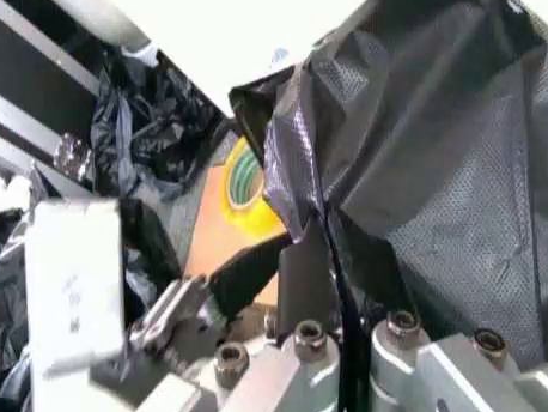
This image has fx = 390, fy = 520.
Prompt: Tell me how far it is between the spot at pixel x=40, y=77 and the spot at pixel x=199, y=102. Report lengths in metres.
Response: Somewhere around 0.393 m.

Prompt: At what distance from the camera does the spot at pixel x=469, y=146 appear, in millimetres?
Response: Its depth is about 142 mm.

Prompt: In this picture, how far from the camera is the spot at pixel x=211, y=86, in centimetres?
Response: Roughly 68.3 cm.

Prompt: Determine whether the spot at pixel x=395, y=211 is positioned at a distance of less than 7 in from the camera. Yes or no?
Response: Yes.

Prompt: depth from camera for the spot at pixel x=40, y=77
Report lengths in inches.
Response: Around 35.7 in.

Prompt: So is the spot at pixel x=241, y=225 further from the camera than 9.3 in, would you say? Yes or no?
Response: Yes.

